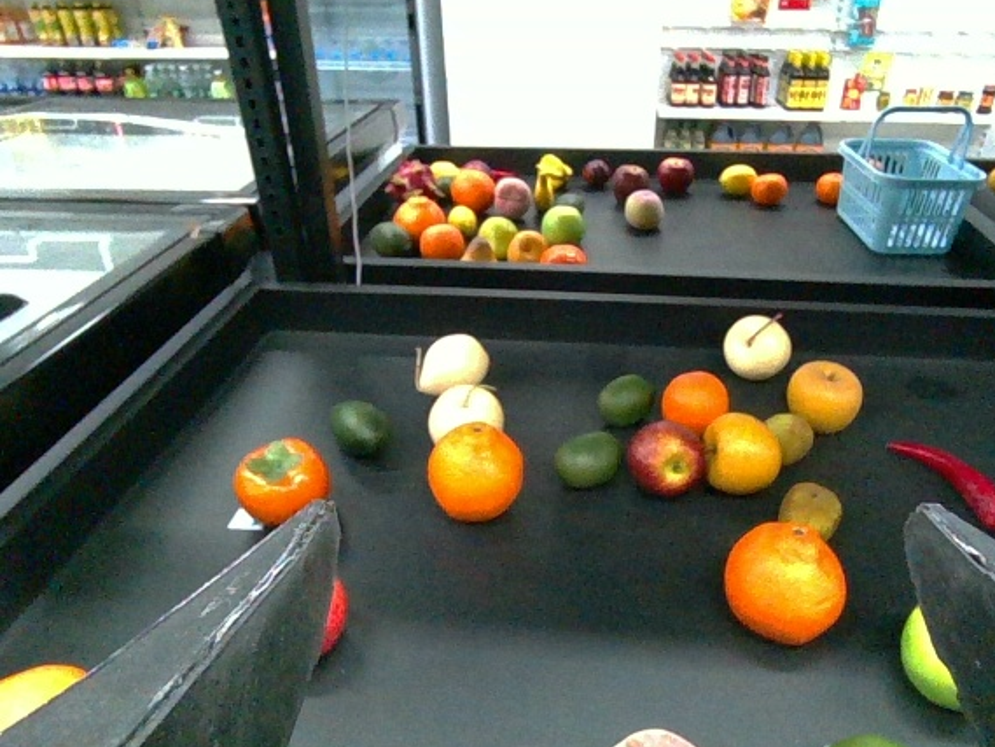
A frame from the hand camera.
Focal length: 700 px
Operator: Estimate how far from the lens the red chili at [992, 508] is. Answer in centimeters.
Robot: 71.1 cm
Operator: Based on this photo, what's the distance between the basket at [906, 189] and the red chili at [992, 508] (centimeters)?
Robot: 94.9 cm
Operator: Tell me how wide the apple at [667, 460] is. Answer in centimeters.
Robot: 8.3 cm
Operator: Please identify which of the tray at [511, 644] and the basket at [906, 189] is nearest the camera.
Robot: the tray
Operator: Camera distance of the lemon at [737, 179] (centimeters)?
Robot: 182.6 cm
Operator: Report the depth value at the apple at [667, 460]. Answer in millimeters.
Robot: 735 mm
